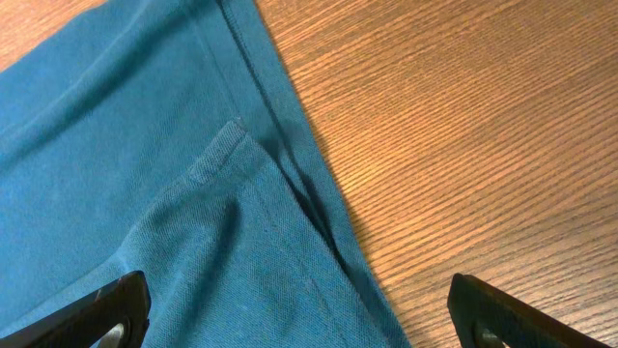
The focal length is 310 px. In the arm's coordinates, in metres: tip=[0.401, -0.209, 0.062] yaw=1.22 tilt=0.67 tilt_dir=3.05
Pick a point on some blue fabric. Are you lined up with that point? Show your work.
Blue fabric: at (166, 180)
Where the gripper would land, going straight down: (333, 268)
Error right in the picture ≈ -0.106 m
Error up in the picture ≈ 0.052 m
Picture right, in the arm's axes = (cos(yaw), sin(yaw)) = (cos(1.22), sin(1.22)) = (0.344, 0.939)
Picture up, in the arm's axes = (-sin(yaw), cos(yaw)) = (-0.939, 0.344)
Move = error right × picture right + error up × picture up = -0.106 × (0.344, 0.939) + 0.052 × (-0.939, 0.344) = (-0.085, -0.082) m
New position = tip + move = (0.401, -0.209) + (-0.085, -0.082) = (0.316, -0.291) m
Distance to move = √((-0.085)² + (-0.082)²) = 0.118 m
Lined up (within 0.02 m)? 0.118 ≥ 0.02, so no
